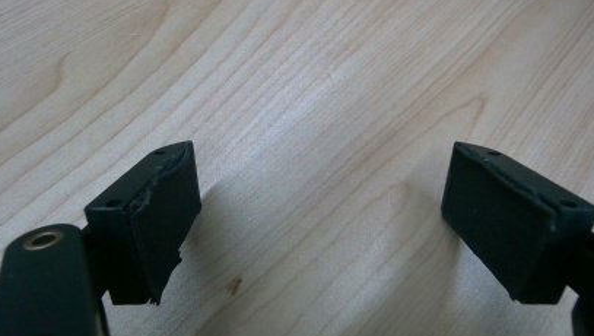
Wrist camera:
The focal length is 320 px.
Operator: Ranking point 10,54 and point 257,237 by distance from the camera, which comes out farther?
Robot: point 10,54
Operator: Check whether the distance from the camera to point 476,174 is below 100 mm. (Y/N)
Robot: Y
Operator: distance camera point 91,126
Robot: approximately 118 mm
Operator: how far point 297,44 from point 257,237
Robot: approximately 82 mm
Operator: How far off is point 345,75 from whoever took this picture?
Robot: approximately 128 mm
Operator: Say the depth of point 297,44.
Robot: approximately 134 mm
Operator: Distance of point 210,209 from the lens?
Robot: approximately 106 mm
